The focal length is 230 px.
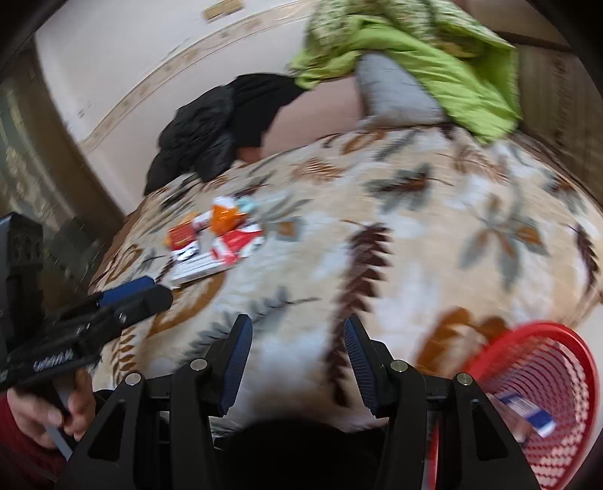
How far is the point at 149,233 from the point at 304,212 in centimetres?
50.4

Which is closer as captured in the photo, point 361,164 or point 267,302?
point 267,302

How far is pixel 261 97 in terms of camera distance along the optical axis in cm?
65.5

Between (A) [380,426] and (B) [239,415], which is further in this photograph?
(B) [239,415]

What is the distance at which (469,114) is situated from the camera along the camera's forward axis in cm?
37.4

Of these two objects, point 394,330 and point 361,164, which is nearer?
point 394,330

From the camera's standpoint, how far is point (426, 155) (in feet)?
1.29

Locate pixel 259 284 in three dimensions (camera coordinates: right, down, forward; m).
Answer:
(-0.049, 0.031, 0.303)

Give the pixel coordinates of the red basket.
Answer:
(565, 339)

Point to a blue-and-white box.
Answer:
(528, 411)

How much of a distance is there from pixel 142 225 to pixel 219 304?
594 mm

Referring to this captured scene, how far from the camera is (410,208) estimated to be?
0.30 meters

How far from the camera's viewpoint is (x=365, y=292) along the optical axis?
0.24 metres

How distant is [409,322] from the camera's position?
201 millimetres

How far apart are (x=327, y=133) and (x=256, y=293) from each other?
0.62 metres

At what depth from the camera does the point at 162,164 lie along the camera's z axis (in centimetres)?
74.6

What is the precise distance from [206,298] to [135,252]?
410 millimetres

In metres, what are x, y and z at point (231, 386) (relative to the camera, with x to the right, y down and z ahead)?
(-0.025, 0.048, 0.077)

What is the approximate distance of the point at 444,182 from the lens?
1.033 ft
